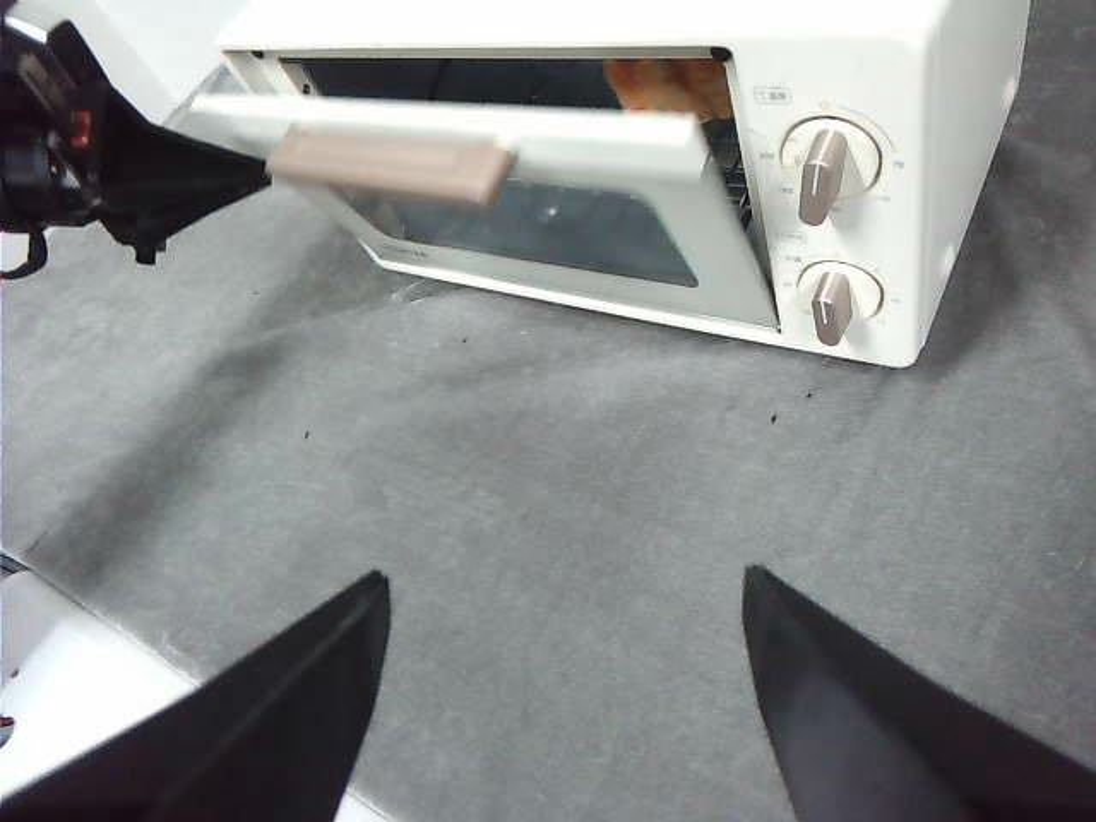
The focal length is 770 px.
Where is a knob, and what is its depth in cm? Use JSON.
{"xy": [834, 154], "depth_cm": 27.3}
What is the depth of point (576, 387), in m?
0.462
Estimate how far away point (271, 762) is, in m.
0.084
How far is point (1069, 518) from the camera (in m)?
0.335
